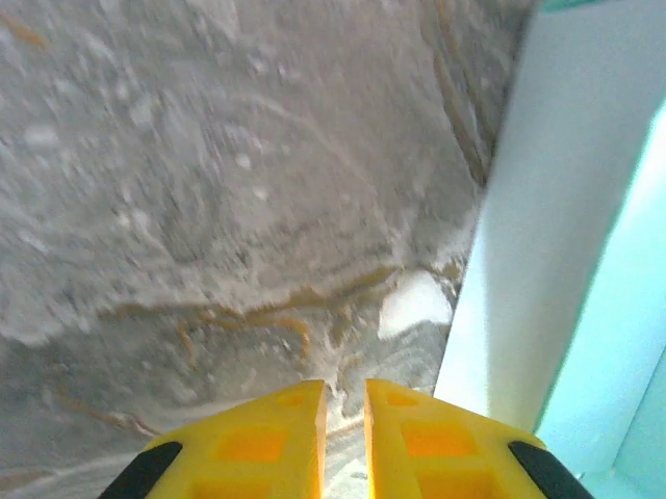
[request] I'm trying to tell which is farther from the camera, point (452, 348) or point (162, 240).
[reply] point (452, 348)
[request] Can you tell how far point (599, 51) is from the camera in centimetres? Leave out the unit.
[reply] 7.0
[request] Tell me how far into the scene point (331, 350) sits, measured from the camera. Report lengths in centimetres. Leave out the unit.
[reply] 9.8
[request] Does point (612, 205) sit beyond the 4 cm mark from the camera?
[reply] yes
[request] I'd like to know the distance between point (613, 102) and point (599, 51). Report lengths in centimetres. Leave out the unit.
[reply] 1.0
